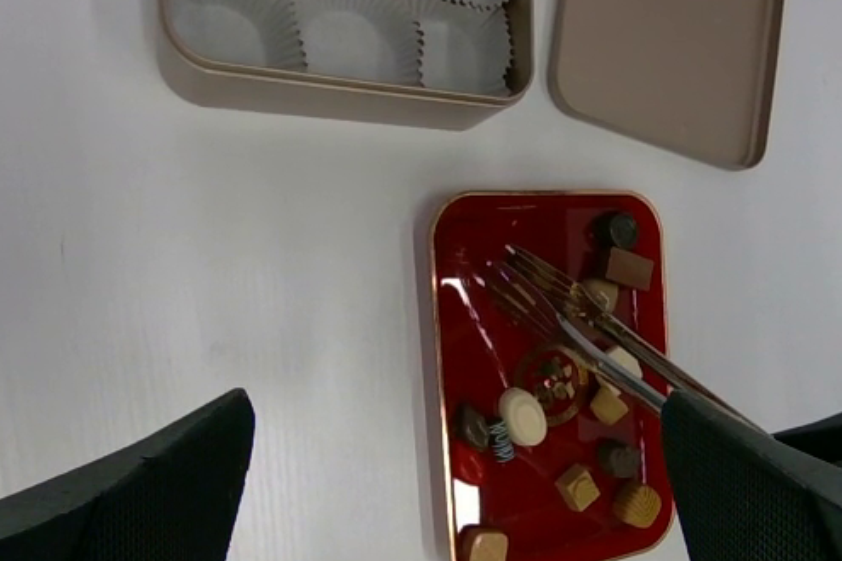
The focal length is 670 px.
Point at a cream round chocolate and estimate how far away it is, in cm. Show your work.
Pixel: (521, 410)
Edges: (510, 388), (536, 445)
Size in pixels = sqrt((536 - 510)**2 + (445 - 388)**2) = 63 px
True size ~ 3.9 cm
Distance from the camera = focal length * true size / size in pixels = 670 * 3.9 / 63 = 41.5 cm
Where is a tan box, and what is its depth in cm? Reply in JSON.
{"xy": [206, 82], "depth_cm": 30.9}
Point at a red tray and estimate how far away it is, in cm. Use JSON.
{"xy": [555, 541], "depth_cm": 43.3}
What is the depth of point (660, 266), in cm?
44.6
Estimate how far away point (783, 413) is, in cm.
52.4
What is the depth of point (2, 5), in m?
0.302
